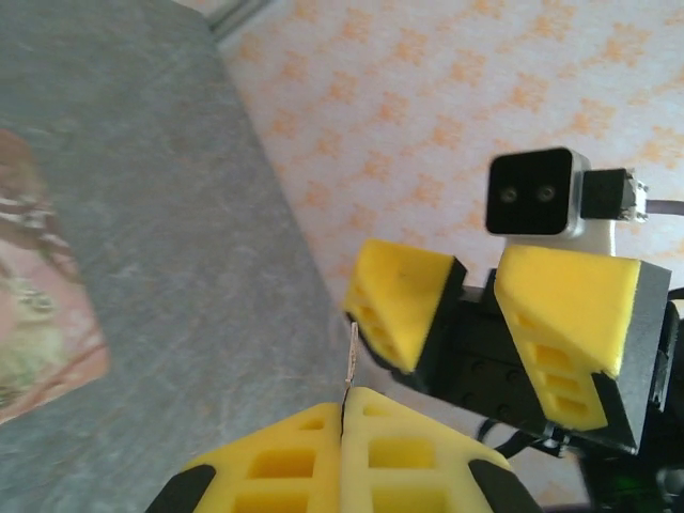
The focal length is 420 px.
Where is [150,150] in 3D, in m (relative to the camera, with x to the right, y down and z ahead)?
(-0.221, -0.127, 0.496)

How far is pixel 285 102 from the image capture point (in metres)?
0.74

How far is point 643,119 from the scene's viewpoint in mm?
546

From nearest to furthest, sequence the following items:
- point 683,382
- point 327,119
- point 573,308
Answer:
point 573,308
point 683,382
point 327,119

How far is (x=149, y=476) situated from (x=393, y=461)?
375 mm

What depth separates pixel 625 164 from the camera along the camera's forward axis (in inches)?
22.24

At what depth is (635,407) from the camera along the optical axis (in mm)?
120

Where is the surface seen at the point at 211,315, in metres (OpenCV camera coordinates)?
(-0.147, 0.068, 0.491)

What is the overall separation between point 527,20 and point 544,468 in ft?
2.19

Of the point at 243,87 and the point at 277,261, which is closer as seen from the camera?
the point at 277,261

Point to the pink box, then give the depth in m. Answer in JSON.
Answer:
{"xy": [37, 279], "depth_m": 0.260}

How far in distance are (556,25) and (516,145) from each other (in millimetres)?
161

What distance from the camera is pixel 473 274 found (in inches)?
26.80

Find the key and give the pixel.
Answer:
(351, 353)

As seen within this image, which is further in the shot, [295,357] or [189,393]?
[295,357]

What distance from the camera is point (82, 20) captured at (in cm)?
47.4

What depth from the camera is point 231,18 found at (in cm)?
71.4

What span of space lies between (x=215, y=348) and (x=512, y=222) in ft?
1.22

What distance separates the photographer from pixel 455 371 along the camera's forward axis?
0.19m
